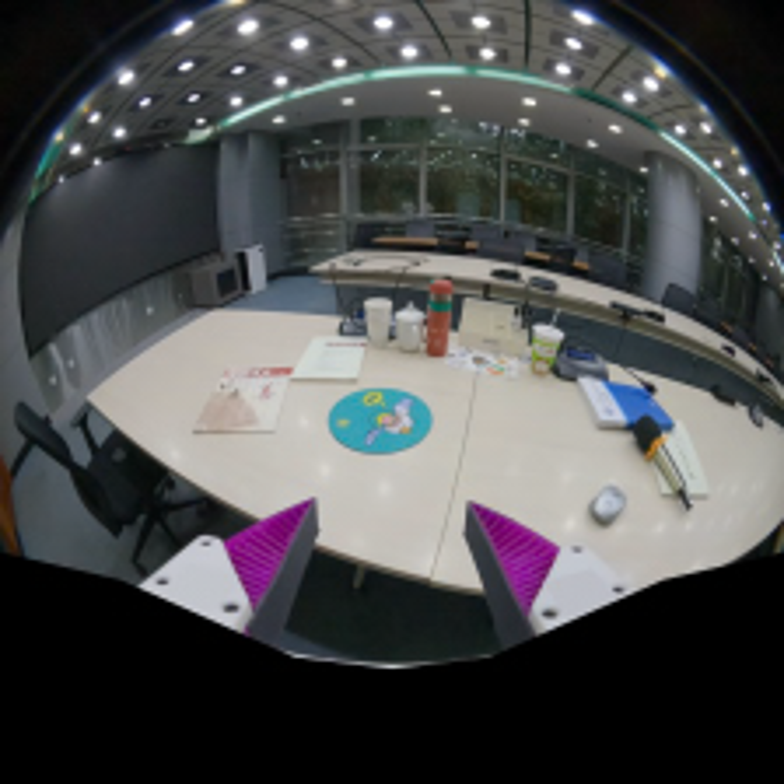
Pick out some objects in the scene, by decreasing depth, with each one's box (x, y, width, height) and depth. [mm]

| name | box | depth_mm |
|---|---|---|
| black office chair | [406, 217, 28, 21] | 4108 |
| black office chair | [354, 224, 31, 24] | 3921 |
| black office chair | [546, 245, 32, 31] | 2551 |
| black office chair | [476, 238, 49, 28] | 2466 |
| black office chair | [588, 252, 42, 38] | 2425 |
| white booklet | [290, 336, 78, 42] | 878 |
| white paper cup | [364, 298, 28, 48] | 863 |
| red thermos bottle | [427, 280, 25, 77] | 793 |
| white paper cup | [532, 326, 32, 48] | 741 |
| white booklet | [192, 368, 98, 66] | 706 |
| blue folder | [606, 382, 70, 48] | 664 |
| round teal mouse pad | [329, 388, 105, 67] | 645 |
| computer mouse | [592, 486, 34, 39] | 402 |

